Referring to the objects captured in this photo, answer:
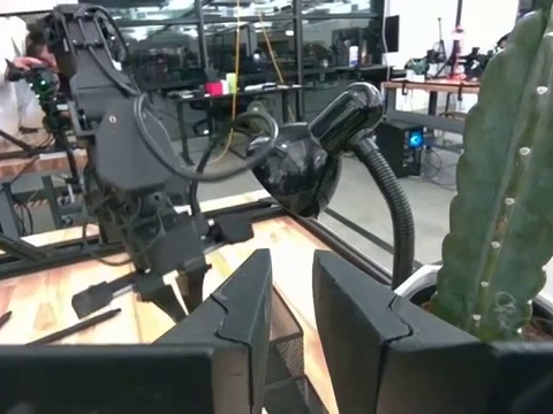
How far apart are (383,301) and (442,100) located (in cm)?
396.1

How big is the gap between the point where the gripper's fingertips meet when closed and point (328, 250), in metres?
0.582

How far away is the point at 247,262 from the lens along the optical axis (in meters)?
0.095

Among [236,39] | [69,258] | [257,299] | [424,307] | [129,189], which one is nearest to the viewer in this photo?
[257,299]

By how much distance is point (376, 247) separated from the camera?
2335mm

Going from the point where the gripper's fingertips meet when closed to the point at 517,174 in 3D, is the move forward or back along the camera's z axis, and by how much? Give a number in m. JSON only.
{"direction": "forward", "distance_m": 0.120}

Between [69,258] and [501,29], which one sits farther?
[501,29]

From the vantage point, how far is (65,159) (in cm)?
147.5

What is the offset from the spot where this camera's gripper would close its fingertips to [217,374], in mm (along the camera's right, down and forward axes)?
(-12, -2, -75)

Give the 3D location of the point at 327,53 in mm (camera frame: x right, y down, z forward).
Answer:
(590, -1780, 4337)

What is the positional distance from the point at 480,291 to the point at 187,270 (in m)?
0.241

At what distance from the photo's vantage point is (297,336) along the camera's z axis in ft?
1.084

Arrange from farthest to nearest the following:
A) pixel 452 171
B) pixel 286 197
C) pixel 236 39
pixel 236 39 > pixel 452 171 > pixel 286 197

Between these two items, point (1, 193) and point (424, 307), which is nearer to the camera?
point (424, 307)

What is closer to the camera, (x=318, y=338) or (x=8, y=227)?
(x=318, y=338)

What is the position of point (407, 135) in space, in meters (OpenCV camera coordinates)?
(1.139, -0.630, 3.308)

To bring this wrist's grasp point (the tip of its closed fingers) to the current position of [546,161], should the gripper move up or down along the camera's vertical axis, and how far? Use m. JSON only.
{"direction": "up", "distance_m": 0.044}

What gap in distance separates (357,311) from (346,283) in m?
0.011

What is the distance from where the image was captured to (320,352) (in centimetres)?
45.1

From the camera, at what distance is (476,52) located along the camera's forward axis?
11.485 feet

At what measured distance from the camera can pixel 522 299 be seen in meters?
0.260

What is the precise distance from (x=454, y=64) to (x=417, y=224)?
1.776 m

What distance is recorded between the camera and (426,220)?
105.07 inches

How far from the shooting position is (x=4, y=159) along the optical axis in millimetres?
1470

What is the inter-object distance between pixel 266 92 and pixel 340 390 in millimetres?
3873

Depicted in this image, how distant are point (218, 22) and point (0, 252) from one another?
4005 millimetres

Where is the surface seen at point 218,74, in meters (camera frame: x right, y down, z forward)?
(-0.584, -1.332, 3.718)
